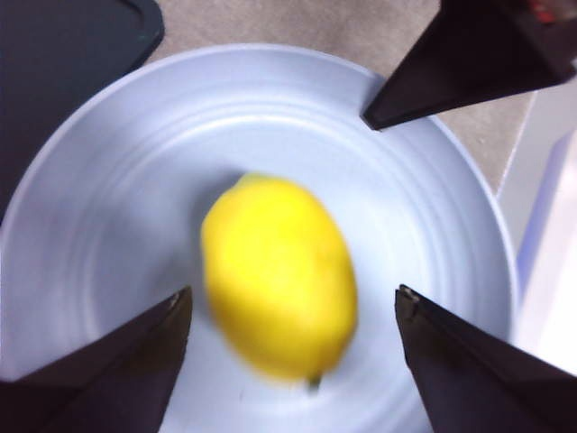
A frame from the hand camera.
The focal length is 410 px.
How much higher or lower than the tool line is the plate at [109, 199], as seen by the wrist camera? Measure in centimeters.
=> up 0.9cm
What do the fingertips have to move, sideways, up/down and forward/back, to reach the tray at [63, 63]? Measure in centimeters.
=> left 14.3cm, up 7.2cm, forward 15.6cm
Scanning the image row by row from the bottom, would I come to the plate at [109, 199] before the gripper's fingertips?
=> no
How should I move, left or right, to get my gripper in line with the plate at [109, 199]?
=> left
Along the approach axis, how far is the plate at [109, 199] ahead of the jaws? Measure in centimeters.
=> 7.8cm
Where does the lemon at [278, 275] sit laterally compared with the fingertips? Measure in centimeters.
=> left 0.7cm
